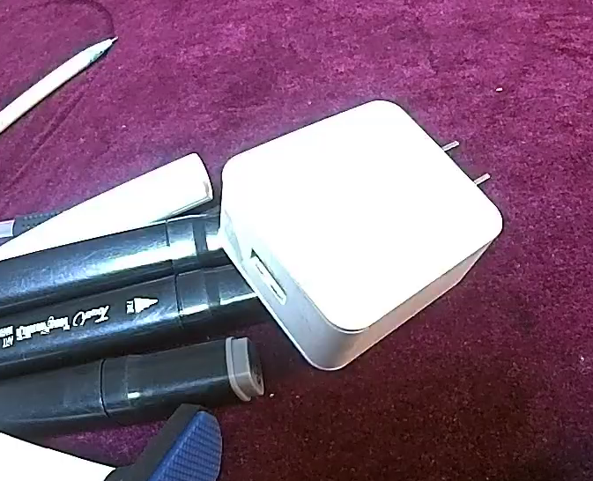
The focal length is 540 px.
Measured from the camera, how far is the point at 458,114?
0.169 m

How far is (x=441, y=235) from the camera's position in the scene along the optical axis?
109mm

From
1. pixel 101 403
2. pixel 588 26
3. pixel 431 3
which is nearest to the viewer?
pixel 101 403

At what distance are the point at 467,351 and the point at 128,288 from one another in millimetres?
83

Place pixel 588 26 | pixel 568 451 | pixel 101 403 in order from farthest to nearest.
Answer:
pixel 588 26 → pixel 101 403 → pixel 568 451

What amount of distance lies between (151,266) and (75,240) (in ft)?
0.091

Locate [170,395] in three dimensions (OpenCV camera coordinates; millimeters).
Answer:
(-30, 34, 116)

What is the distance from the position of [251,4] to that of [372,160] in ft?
0.544

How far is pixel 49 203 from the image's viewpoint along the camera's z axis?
0.610 ft

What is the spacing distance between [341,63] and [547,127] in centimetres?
8.2

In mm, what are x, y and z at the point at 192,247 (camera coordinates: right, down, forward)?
(-26, 2, 132)

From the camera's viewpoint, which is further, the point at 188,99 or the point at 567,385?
the point at 188,99

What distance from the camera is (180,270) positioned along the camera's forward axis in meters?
0.132

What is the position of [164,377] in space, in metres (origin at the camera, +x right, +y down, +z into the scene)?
(-0.031, 0.030, 0.118)

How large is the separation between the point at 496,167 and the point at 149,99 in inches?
5.46

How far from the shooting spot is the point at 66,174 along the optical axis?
0.193 metres

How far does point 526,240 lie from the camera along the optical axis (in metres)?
0.133

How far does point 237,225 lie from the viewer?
0.367 feet

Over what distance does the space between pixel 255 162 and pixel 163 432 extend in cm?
5.8

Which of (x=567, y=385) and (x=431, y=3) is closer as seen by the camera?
(x=567, y=385)

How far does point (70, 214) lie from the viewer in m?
0.149

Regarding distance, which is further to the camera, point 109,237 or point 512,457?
point 109,237

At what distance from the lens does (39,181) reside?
7.67 inches
